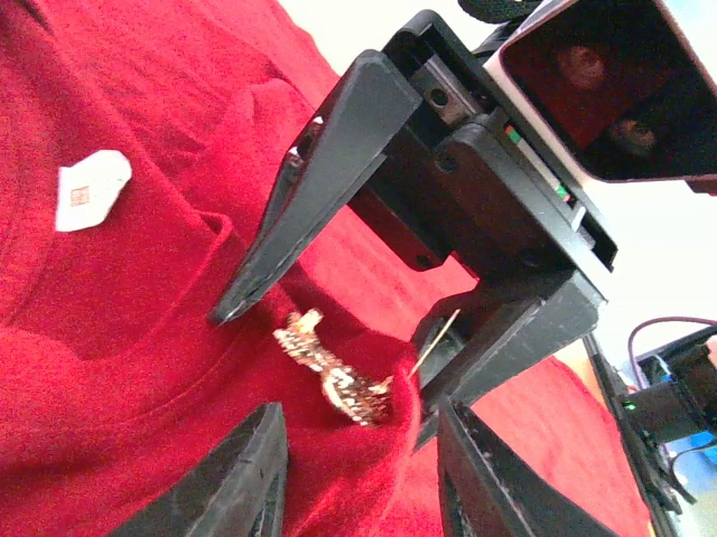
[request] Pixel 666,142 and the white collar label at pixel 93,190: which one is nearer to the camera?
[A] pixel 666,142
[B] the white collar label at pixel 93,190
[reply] [A]
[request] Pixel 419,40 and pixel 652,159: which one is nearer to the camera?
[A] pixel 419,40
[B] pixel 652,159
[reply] [B]
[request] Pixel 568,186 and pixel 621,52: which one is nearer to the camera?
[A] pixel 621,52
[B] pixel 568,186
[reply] [A]
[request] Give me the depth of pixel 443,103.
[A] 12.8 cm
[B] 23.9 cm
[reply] [A]
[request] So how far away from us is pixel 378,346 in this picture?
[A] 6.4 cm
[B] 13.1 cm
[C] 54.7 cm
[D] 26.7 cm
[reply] [B]
